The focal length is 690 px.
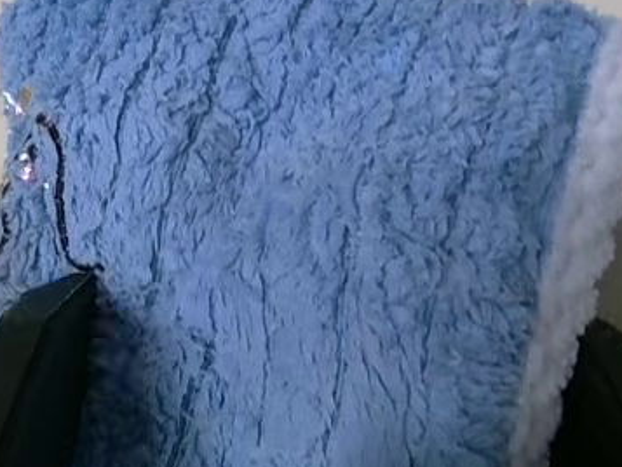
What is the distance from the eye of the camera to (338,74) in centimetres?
10.8

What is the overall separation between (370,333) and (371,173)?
2.3 cm

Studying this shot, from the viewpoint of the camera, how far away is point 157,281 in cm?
10.6

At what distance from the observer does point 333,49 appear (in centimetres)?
11.0

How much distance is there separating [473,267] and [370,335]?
0.02 metres

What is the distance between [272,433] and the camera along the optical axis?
0.10 m

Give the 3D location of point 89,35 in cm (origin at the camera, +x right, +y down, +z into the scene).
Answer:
(-3.9, -3.5, 11.8)

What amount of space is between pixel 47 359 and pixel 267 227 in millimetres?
37

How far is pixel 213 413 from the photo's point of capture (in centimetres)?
10.2

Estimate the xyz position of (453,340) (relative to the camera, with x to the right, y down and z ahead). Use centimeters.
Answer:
(1.9, 1.5, 9.6)

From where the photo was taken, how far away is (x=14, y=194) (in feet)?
0.38

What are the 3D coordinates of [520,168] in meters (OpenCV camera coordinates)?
(0.028, -0.009, 0.097)

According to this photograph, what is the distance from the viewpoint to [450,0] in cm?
11.0

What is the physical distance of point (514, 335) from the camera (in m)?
0.10

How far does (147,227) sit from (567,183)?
6.2cm

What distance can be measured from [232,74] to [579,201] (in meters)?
0.06

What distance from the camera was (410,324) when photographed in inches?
3.83
